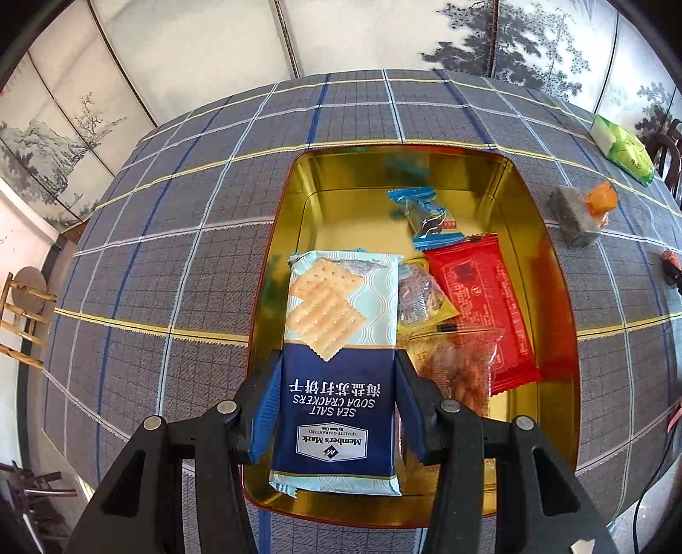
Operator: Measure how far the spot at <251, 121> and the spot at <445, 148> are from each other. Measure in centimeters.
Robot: About 30.2 centimeters apart.
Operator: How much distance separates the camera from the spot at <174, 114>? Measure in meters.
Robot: 0.555 meters from the camera.
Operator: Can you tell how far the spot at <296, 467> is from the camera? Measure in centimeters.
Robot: It's roughly 9.1 centimeters from the lens.
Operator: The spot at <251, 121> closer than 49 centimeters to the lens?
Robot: yes
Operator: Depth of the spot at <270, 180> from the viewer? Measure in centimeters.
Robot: Approximately 24.8 centimeters.
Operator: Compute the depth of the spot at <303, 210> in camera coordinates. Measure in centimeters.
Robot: Approximately 20.5 centimeters.
